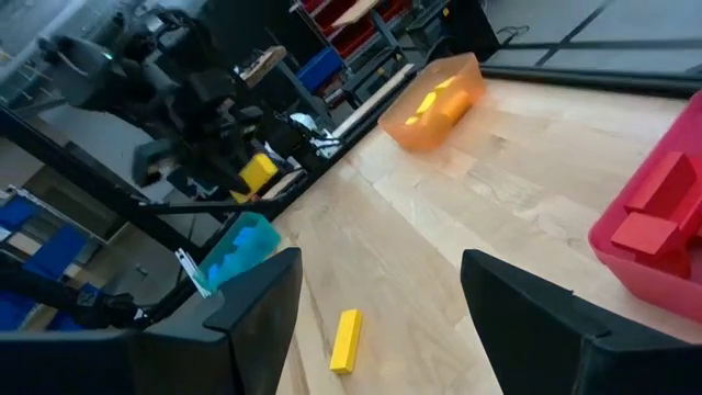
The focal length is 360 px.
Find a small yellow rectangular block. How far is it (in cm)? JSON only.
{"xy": [342, 362], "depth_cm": 41.0}
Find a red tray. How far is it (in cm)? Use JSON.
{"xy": [666, 290], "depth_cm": 24.1}
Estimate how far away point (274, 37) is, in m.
4.167
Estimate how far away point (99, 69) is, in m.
0.342
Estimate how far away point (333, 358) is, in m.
0.423
